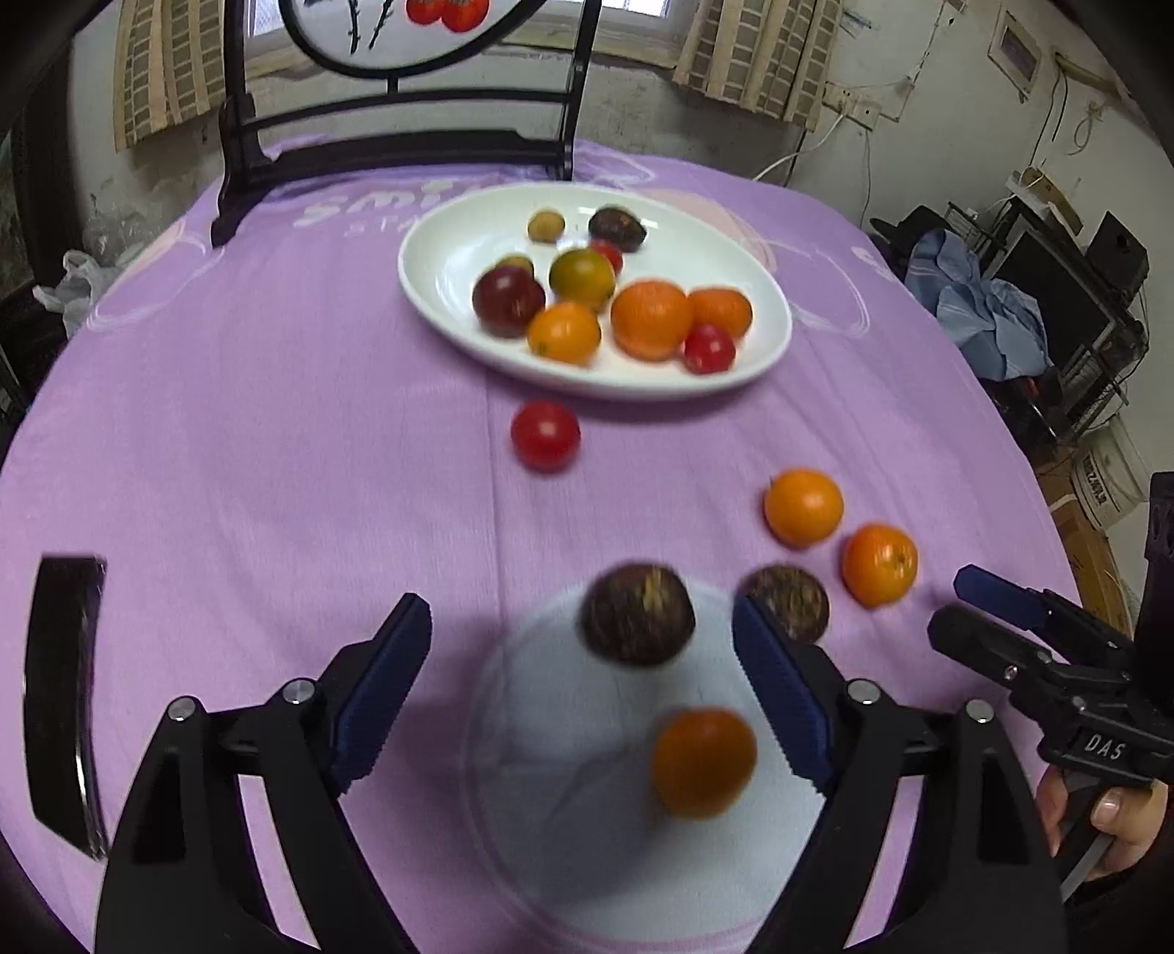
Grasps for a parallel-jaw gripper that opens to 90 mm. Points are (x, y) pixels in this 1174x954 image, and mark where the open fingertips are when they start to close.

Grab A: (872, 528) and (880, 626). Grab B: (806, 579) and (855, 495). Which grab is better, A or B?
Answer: A

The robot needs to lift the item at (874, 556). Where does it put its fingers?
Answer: [[840, 517], [894, 626]]

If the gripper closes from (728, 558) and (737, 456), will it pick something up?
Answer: No

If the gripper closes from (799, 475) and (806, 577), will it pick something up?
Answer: Yes

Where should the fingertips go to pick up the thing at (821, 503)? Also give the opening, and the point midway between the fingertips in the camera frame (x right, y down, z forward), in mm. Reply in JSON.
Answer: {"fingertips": [[753, 472], [830, 565]], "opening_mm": 60, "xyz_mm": [103, 17, 201]}

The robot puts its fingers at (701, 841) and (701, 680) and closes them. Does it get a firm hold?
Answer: Yes

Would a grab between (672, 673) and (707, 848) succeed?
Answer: Yes

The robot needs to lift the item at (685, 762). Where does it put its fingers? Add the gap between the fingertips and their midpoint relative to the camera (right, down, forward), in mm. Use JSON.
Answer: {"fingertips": [[680, 842], [704, 682]], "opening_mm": 63, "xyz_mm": [41, 101, 137]}

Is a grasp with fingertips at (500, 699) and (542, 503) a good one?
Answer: No

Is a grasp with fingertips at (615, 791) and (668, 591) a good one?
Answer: No

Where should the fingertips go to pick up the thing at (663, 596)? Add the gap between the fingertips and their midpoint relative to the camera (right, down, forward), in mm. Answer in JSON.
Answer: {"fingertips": [[581, 561], [691, 677]], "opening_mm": 63, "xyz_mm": [21, 52, 166]}

